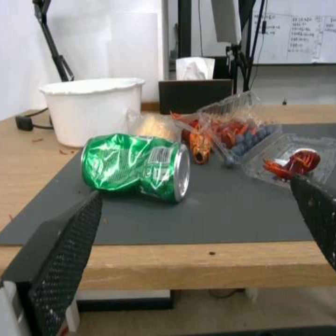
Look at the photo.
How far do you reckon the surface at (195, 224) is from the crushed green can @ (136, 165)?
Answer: My estimate is 9.8 centimeters.
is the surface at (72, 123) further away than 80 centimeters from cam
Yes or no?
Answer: No.
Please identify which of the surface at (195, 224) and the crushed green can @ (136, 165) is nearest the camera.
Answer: The surface at (195, 224) is nearer the lens.
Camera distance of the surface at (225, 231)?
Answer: I'd say 24.1 centimeters.
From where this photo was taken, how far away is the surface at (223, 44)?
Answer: Close to 241.3 centimeters.
